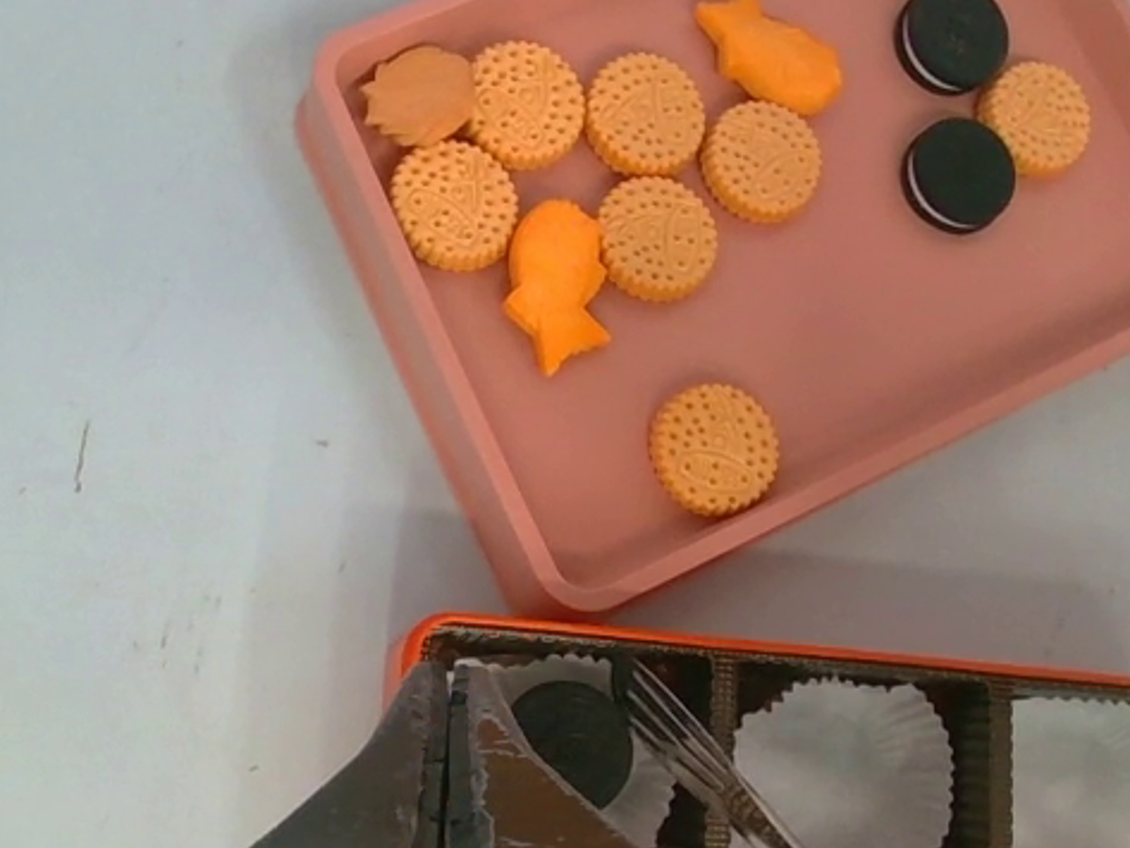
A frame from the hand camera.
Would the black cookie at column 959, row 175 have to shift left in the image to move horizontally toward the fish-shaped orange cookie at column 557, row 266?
yes
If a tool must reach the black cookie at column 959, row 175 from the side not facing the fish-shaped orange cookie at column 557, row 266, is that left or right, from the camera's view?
right
